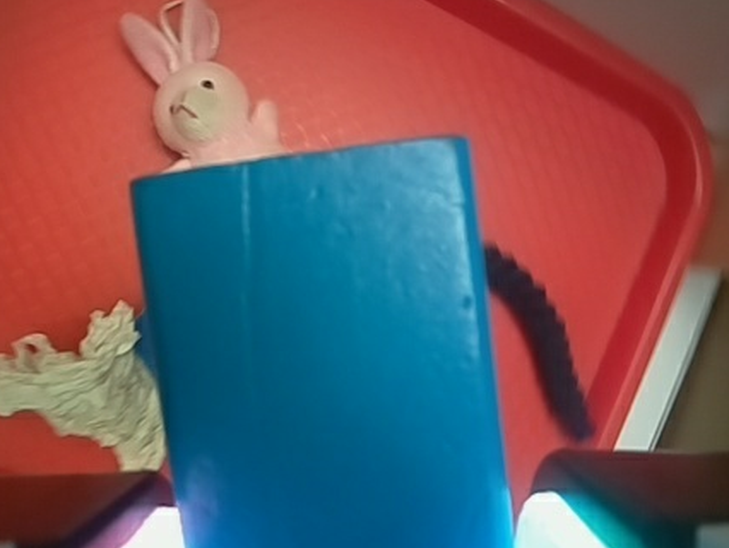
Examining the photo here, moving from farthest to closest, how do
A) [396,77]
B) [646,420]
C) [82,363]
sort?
[646,420]
[396,77]
[82,363]

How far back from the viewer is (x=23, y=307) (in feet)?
0.778

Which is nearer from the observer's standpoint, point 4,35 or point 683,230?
point 4,35

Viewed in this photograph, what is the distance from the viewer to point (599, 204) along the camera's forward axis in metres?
0.304

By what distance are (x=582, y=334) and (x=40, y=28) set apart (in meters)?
0.300

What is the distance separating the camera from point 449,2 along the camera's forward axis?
27.0 centimetres

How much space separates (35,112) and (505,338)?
0.804ft

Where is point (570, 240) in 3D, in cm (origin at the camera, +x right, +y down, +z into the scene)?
(10.8, -1.8, 30.1)

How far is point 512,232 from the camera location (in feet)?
0.957

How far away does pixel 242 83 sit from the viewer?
9.13 inches

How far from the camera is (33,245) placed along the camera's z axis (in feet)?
0.774

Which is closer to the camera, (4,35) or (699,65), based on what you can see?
(4,35)

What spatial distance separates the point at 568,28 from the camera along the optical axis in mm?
279

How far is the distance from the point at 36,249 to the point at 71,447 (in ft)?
0.302

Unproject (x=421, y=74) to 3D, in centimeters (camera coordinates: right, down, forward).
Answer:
(2.7, -9.5, 27.3)

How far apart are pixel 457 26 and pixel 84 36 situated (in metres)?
0.170

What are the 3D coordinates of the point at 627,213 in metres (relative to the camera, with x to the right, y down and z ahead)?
(0.141, -0.033, 0.309)

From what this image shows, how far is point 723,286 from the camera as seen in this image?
1.087 ft

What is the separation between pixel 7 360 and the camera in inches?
8.35

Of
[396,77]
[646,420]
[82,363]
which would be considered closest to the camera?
[82,363]

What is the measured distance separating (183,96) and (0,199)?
0.096 metres

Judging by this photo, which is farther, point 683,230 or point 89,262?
point 683,230

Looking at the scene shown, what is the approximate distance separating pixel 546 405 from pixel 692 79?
183mm
